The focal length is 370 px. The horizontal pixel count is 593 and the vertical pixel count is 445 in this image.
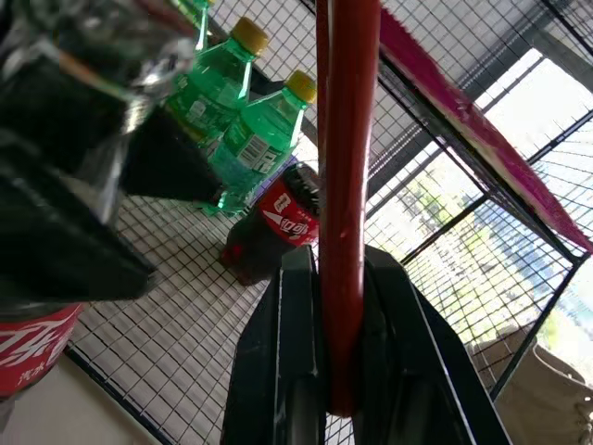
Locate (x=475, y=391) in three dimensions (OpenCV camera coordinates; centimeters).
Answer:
(2.9, 2.7, 5.8)

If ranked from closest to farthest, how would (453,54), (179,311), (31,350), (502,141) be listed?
1. (31,350)
2. (502,141)
3. (179,311)
4. (453,54)

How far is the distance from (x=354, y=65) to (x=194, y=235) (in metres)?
0.276

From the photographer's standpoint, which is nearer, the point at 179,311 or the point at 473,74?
the point at 179,311

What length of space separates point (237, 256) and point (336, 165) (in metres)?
0.247

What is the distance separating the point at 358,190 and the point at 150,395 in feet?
0.603

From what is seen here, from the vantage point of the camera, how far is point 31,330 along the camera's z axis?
100 millimetres

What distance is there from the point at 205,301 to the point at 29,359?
0.167m

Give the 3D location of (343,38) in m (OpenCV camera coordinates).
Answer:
(0.008, -0.031, 0.060)

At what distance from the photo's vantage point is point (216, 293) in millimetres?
288

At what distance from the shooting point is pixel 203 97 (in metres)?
0.296

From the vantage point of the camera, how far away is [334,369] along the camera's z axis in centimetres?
6.6

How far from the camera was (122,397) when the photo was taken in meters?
0.183

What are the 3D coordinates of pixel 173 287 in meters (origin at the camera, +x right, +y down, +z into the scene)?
(-0.085, 0.046, 0.261)

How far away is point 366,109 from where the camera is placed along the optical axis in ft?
0.206

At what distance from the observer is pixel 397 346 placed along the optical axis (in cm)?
6.0

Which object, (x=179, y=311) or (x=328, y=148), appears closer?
(x=328, y=148)

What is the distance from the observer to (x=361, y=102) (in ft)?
0.204

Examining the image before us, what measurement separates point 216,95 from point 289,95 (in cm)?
6.0

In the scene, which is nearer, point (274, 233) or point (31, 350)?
point (31, 350)

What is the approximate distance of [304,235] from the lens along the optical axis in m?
0.281

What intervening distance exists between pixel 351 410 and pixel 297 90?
0.878ft

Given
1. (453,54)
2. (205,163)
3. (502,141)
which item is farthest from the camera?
(453,54)
